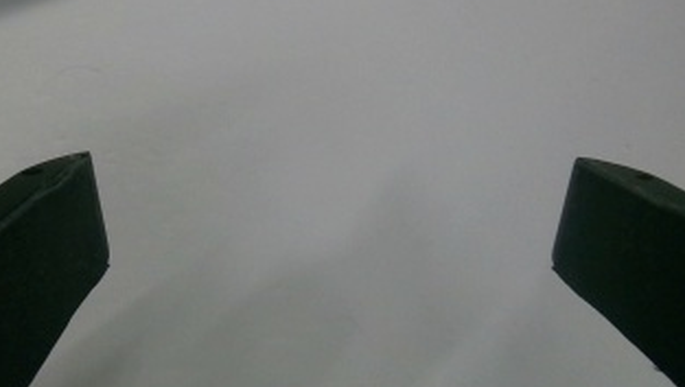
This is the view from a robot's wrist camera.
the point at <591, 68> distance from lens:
0.208 meters
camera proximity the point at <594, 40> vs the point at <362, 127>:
The point at <362, 127>
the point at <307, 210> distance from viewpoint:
0.143 meters
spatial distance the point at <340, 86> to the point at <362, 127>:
0.019 meters
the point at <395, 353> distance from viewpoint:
0.128 meters
